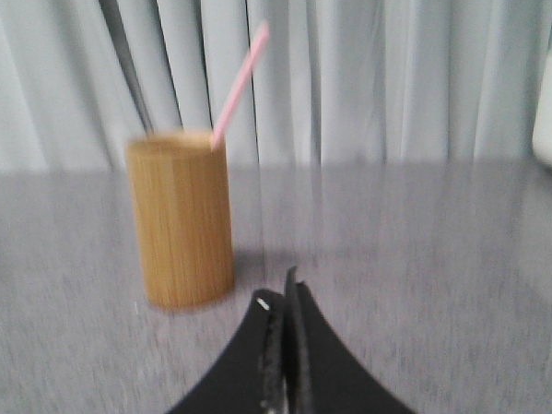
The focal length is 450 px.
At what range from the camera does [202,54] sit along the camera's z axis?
75.0 cm

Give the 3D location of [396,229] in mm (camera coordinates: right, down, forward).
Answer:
(136, 25, 514)

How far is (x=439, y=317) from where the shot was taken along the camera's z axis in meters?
0.35

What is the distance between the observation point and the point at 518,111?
0.74m

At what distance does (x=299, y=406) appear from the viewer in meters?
0.07

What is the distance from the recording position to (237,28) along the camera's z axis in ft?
2.33

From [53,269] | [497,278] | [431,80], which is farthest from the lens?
[431,80]

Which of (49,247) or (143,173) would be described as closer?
(143,173)

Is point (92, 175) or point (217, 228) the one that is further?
point (92, 175)

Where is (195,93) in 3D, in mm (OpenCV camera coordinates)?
(-135, -191, 760)

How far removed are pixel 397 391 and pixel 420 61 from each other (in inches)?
22.32

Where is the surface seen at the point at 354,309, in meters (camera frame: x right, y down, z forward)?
(0.063, 0.082, 0.367)

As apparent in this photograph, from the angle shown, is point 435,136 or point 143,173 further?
point 435,136

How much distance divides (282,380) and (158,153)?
26.9cm

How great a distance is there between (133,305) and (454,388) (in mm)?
257

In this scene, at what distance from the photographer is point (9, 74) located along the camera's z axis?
2.513 feet

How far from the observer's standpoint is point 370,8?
700mm

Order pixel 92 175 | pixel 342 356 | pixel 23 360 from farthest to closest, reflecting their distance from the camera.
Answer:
pixel 92 175
pixel 23 360
pixel 342 356

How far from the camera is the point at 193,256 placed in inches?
14.41

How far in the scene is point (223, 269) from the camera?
0.39 metres

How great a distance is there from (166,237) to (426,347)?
208 millimetres

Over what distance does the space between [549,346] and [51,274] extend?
430 millimetres

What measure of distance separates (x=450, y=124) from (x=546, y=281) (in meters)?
0.42
